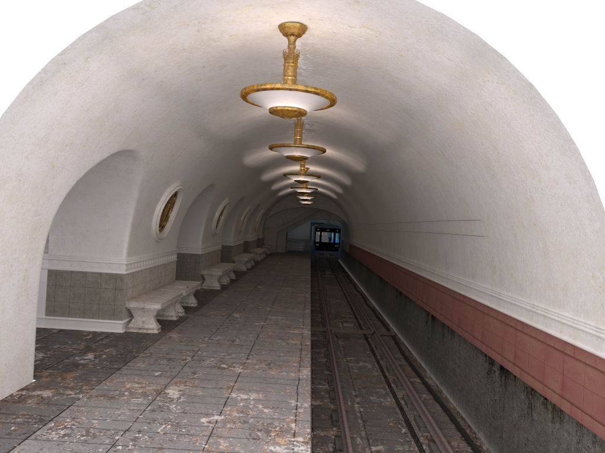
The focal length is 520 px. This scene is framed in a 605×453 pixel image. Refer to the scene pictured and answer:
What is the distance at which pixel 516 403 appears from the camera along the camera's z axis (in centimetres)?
648

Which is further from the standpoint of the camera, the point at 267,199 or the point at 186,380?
the point at 267,199

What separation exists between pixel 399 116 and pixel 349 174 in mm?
9131

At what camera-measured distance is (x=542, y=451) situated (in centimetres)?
572

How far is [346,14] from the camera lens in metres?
4.96

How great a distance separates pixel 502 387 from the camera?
6947 millimetres

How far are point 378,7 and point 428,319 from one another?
8.03m

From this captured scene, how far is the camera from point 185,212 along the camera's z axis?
1199 centimetres

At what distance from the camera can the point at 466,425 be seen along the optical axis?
814cm

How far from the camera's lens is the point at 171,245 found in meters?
11.5

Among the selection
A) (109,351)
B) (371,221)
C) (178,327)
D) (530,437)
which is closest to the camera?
(530,437)

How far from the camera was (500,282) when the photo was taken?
22.7 ft

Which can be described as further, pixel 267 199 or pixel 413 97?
pixel 267 199

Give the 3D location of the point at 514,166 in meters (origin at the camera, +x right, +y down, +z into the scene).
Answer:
(2.25, -0.64, 5.57)

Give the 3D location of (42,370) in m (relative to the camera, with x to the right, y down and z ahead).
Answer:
(-3.16, 1.75, 6.36)

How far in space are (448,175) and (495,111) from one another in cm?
282

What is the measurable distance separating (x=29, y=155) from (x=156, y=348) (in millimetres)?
3734

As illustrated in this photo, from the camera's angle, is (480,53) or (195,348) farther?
(195,348)

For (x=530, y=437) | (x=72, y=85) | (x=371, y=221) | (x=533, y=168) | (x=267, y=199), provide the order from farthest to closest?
(x=267, y=199) > (x=371, y=221) > (x=530, y=437) > (x=533, y=168) > (x=72, y=85)

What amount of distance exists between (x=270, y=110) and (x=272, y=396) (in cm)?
316

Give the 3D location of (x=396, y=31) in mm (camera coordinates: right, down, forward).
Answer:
(893, -1862, 4996)

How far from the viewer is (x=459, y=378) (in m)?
8.87

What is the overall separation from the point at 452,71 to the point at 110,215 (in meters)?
5.92
